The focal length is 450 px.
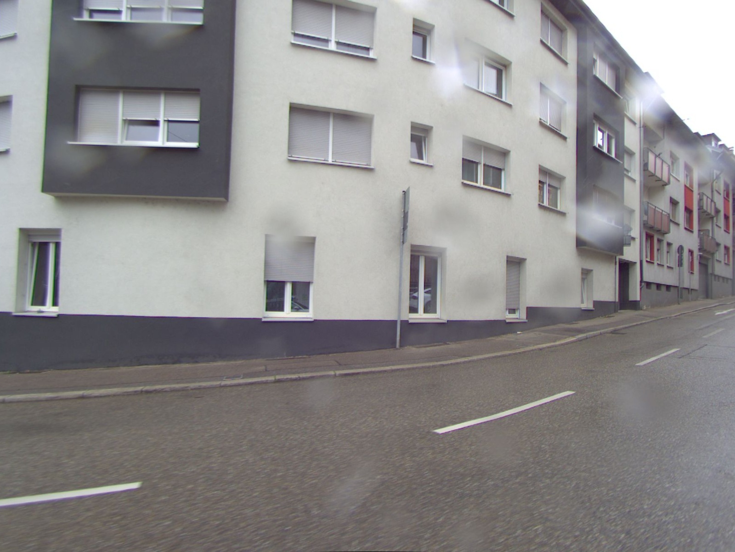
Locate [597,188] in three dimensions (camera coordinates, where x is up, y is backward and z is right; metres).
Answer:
(3.55, -18.97, 9.73)

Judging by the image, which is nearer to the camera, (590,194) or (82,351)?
(82,351)

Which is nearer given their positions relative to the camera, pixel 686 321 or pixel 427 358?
pixel 427 358

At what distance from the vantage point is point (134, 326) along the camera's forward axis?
35.5ft

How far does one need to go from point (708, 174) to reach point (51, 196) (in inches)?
1593

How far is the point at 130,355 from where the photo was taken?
10735mm

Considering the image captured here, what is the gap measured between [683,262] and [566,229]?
18.6 metres

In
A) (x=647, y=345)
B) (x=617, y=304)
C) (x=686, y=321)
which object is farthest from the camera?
(x=617, y=304)

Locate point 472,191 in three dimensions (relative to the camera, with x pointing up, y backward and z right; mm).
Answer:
(2411, -13441, 3123)

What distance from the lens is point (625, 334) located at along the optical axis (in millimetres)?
13894

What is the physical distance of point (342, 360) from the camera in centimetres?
1116

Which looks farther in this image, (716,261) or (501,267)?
(716,261)

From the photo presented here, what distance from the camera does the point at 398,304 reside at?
1204 cm

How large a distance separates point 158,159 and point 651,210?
24.4m

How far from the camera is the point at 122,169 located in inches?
419

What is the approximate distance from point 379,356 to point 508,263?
19.9 ft

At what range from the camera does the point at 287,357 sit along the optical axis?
10.9 metres

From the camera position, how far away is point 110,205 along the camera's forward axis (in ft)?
35.8

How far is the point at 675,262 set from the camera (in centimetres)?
2787

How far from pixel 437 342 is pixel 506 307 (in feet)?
12.1

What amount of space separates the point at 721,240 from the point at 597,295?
29229 millimetres

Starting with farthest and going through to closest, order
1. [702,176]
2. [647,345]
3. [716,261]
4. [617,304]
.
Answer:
[716,261], [702,176], [617,304], [647,345]

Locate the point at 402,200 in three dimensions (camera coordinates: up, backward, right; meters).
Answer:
(1.92, -12.08, 0.94)
